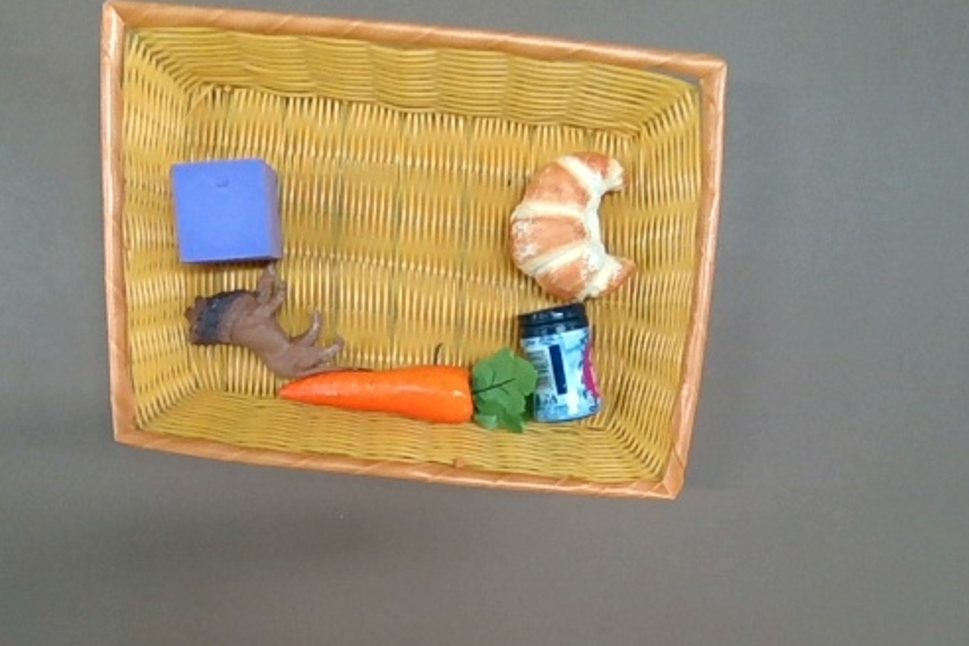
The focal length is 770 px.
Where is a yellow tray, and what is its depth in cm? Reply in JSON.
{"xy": [700, 253], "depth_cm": 50.0}
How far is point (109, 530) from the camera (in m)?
0.599
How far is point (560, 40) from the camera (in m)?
0.467
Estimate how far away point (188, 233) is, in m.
0.496
